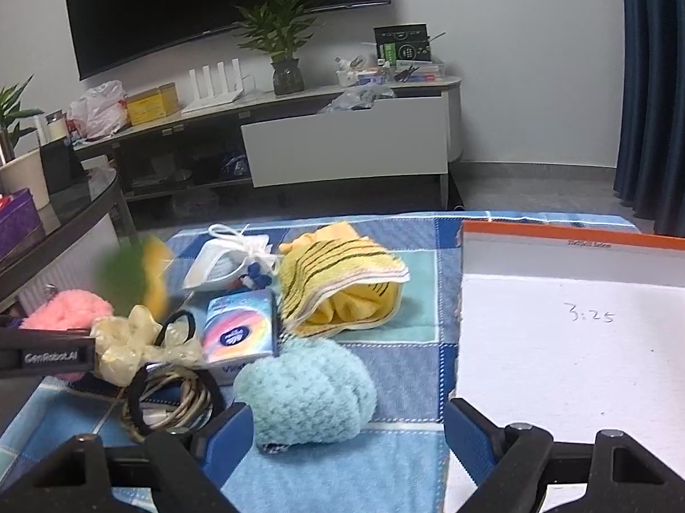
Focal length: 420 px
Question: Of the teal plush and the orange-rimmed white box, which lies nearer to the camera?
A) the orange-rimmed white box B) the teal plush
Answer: B) the teal plush

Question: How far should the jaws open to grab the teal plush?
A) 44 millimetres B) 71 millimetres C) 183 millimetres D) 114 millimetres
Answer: B) 71 millimetres

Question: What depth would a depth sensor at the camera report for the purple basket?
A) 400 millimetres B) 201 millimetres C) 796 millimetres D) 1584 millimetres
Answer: A) 400 millimetres

